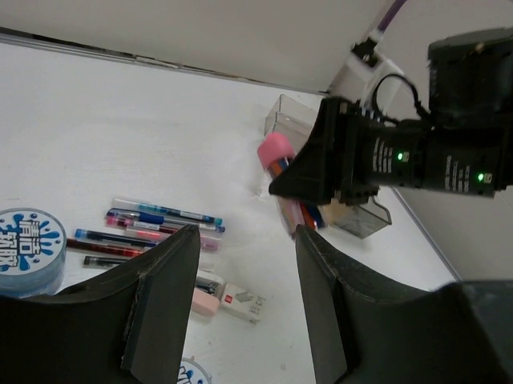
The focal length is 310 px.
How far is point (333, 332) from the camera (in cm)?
7.6
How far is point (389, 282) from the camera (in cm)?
7.8
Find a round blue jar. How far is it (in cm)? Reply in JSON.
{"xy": [33, 236], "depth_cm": 25.1}
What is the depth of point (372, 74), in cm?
28.3
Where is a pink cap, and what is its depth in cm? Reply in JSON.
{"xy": [275, 148], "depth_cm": 35.8}
